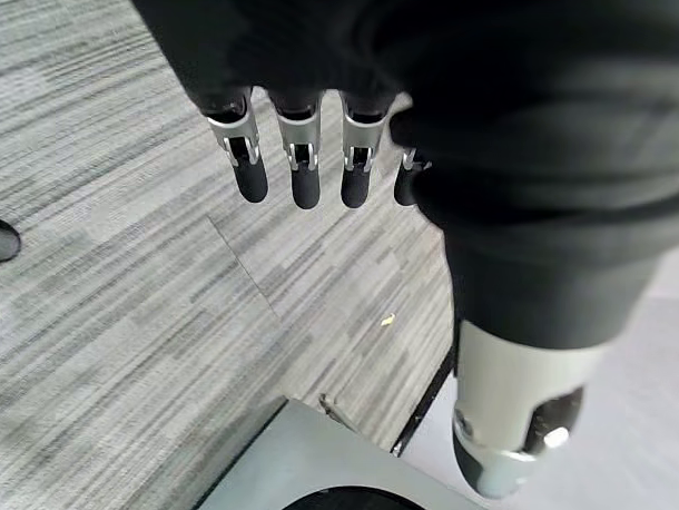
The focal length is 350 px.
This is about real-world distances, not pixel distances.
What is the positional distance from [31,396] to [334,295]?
2.065ft

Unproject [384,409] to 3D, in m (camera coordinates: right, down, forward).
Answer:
(0.150, 0.517, 1.125)

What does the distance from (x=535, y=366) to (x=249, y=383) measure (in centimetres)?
80.1

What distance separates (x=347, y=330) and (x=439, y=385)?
0.527 meters

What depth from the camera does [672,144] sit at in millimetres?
46

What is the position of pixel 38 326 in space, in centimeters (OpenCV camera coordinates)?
(-45.6, 11.0, 53.0)

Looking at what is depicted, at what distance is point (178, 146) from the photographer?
2.180 ft

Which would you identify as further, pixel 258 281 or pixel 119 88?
pixel 258 281

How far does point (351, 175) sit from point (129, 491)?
2.473 feet

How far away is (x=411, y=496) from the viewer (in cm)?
54.5

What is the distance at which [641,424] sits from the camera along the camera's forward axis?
0.934 metres

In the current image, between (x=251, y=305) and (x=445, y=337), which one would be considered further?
(x=445, y=337)

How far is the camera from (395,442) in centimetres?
117.2

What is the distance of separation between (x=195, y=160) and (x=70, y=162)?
192 mm

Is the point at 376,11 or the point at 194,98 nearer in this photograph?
the point at 376,11

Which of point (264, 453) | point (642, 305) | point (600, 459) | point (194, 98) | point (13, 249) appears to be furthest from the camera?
point (642, 305)

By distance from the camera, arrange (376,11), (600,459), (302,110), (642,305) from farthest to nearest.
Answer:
(642,305) → (600,459) → (302,110) → (376,11)

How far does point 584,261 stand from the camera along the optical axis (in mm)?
53

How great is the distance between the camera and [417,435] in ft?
3.759

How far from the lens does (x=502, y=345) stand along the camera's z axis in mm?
67

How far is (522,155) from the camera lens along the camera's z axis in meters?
0.050

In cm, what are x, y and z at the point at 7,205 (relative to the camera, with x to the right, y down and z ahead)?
(-47.1, -6.9, 50.8)

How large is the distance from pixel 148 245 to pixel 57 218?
13.0 cm
